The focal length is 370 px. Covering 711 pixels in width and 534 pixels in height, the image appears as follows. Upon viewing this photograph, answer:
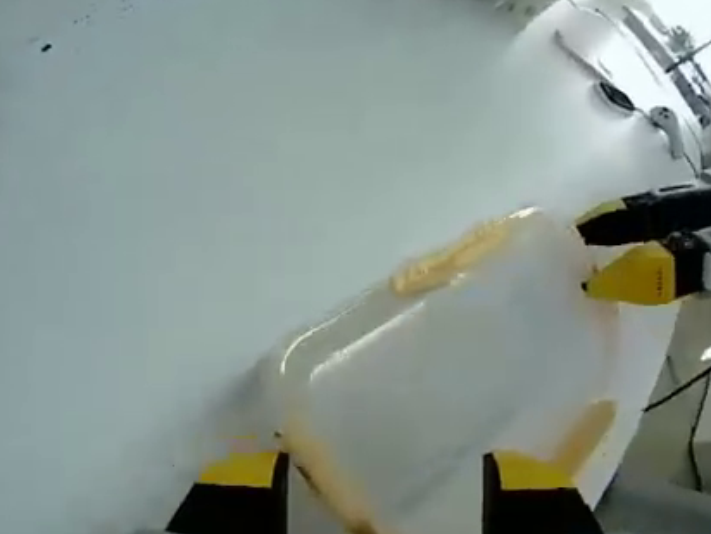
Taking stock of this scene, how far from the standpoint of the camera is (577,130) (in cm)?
36.3

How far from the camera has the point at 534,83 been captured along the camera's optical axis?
1.199ft

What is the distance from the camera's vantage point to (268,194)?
20.8 cm

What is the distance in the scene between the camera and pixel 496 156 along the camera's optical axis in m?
0.285

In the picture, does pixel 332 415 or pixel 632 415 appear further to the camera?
pixel 632 415

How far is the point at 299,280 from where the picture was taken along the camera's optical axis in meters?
0.197

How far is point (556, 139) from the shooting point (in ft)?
1.098

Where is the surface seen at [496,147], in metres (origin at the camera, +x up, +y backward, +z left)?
(0.106, -0.290, -0.120)

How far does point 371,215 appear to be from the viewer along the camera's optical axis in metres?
0.225

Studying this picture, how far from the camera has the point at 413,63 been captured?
0.296 metres

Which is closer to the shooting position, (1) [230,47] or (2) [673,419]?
(1) [230,47]

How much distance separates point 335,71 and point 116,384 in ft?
0.853

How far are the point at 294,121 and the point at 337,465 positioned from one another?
212 mm

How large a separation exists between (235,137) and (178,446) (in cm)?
18.1

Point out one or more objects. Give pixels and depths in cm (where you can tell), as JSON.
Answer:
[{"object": "clear plastic food container", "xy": [447, 386]}, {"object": "white worktop", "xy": [102, 204], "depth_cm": 17.4}]

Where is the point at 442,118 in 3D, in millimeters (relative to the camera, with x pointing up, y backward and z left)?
(124, -280, -70)

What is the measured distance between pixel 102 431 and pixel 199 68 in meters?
0.242

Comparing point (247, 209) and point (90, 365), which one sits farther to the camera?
point (247, 209)
